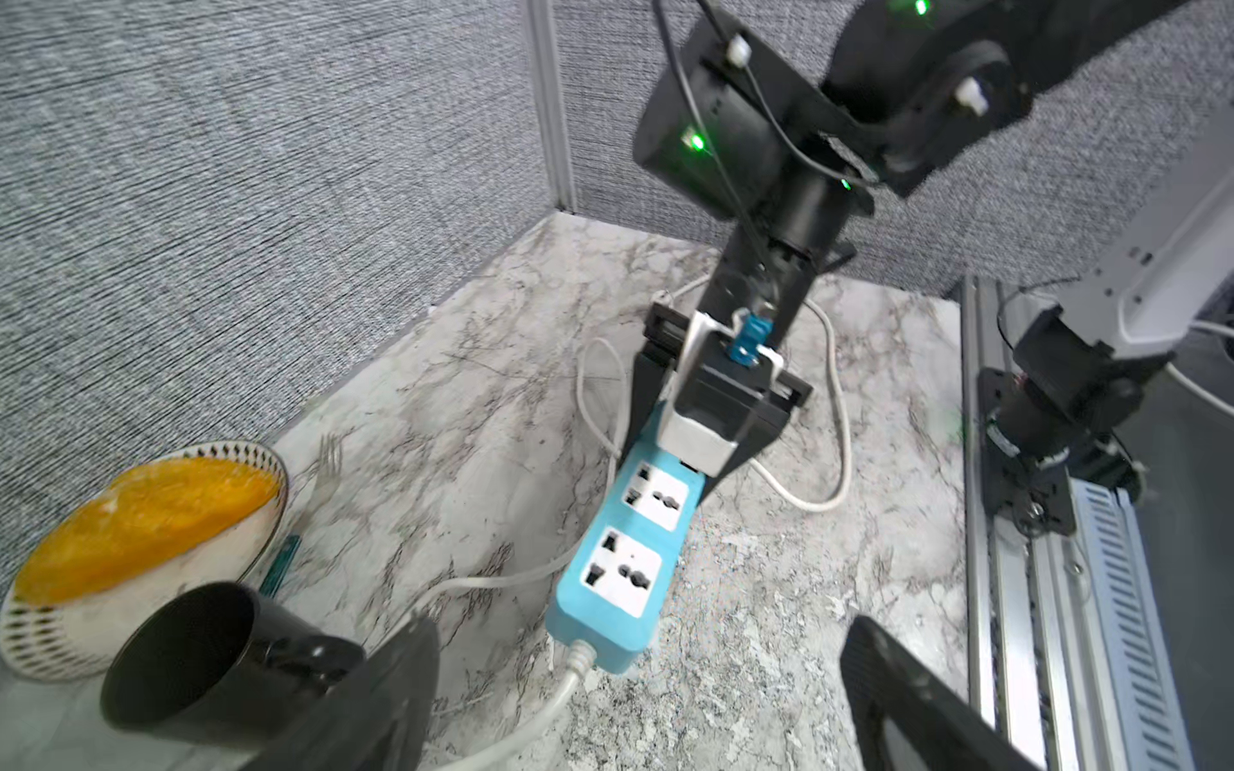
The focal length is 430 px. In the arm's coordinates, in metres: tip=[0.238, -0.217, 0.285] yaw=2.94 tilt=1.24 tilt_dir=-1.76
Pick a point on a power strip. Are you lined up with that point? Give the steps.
Power strip: pixel (614, 582)
Spot straight below the gripper: below the picture
Error right in the picture ≈ -0.010 m
Error up in the picture ≈ 0.048 m
Picture right, in the arm's axes = (cos(yaw), sin(yaw)) = (cos(2.94), sin(2.94)) = (-0.980, 0.200)
Picture up, in the arm's axes = (-sin(yaw), cos(yaw)) = (-0.200, -0.980)
Move = error right × picture right + error up × picture up = -0.010 × (-0.980, 0.200) + 0.048 × (-0.200, -0.980) = (0.000, -0.049) m
Target = tip + move = (0.238, -0.217) + (0.000, -0.049) = (0.238, -0.266) m
Distance to move = √(0.000² + (-0.049)²) = 0.049 m
Lined up (within 0.02 m)? 0.049 ≥ 0.02, so no
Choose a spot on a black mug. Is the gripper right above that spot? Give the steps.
Black mug: pixel (190, 683)
Spot straight below the gripper: below the picture
Error right in the picture ≈ -0.305 m
Error up in the picture ≈ 0.039 m
Picture right, in the arm's axes = (cos(yaw), sin(yaw)) = (cos(2.94), sin(2.94)) = (-0.980, 0.200)
Picture up, in the arm's axes = (-sin(yaw), cos(yaw)) = (-0.200, -0.980)
Move = error right × picture right + error up × picture up = -0.305 × (-0.980, 0.200) + 0.039 × (-0.200, -0.980) = (0.291, -0.099) m
Target = tip + move = (0.238, -0.217) + (0.291, -0.099) = (0.529, -0.316) m
Distance to move = √(0.291² + (-0.099)²) = 0.307 m
Lined up (within 0.02 m)? 0.307 ≥ 0.02, so no
